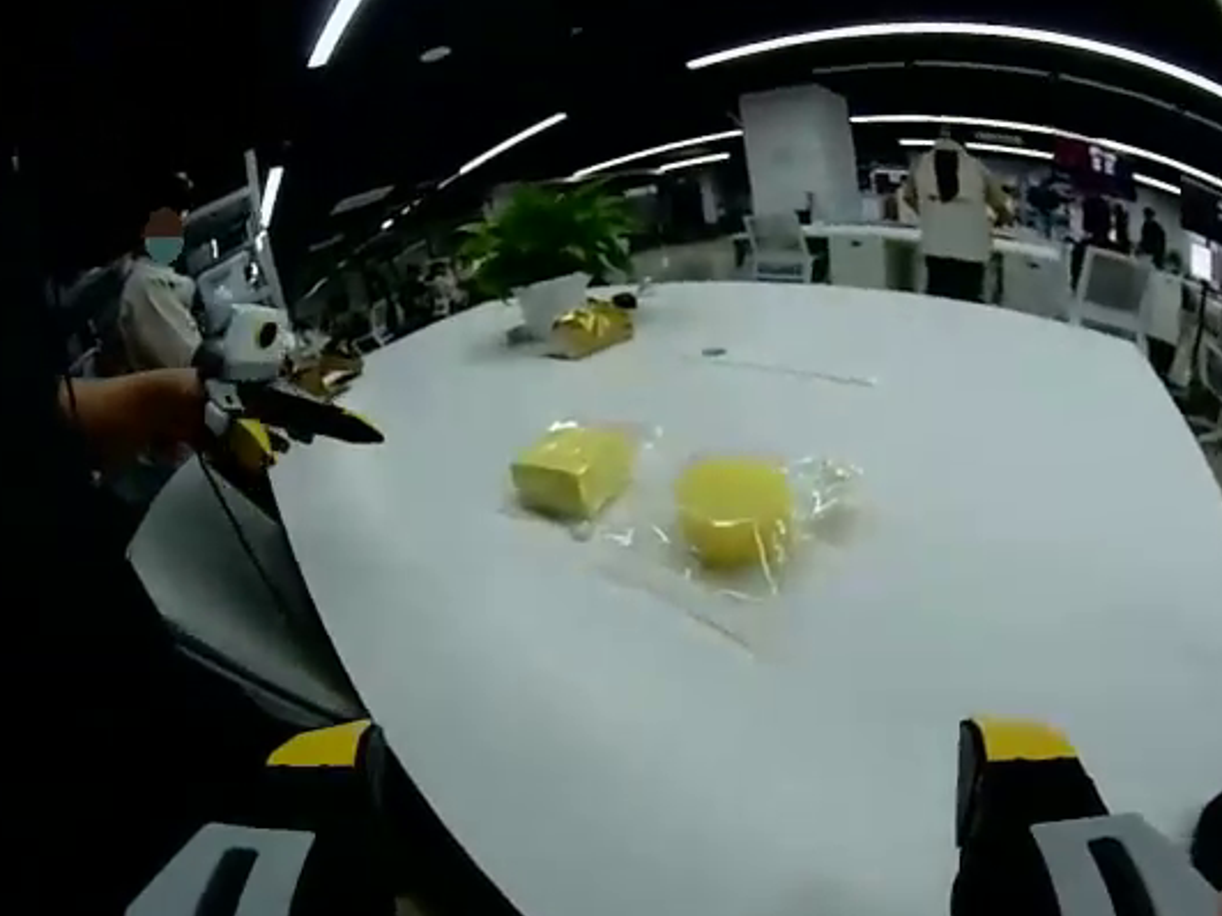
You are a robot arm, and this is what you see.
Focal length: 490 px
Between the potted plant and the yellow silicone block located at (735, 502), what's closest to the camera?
Should be the yellow silicone block.
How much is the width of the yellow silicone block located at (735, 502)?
71 millimetres, roughly.
